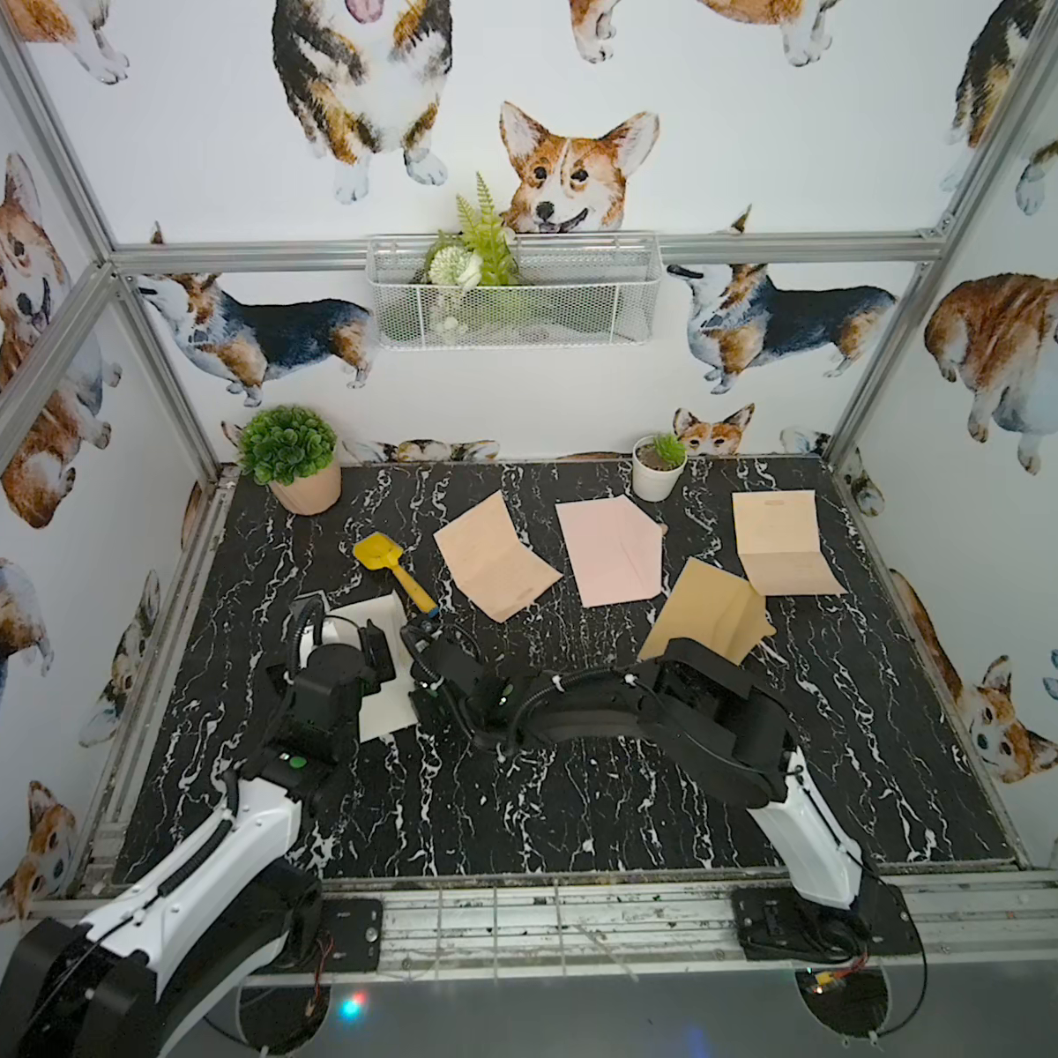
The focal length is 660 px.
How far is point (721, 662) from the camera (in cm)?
57.6
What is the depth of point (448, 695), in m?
0.74
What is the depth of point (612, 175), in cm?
89.0
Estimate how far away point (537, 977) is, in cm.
73.6
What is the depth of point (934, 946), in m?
0.75
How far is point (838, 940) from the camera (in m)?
0.65
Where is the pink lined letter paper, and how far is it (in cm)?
(480, 548), 106.6 cm
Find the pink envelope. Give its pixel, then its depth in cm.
(614, 551), 110.8 cm
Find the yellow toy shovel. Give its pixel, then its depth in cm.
(378, 551), 108.5 cm
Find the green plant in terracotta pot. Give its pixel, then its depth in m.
(289, 450), 1.038 m
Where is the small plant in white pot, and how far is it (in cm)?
(659, 459), 112.4 cm
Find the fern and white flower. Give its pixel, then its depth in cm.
(476, 256), 83.2 cm
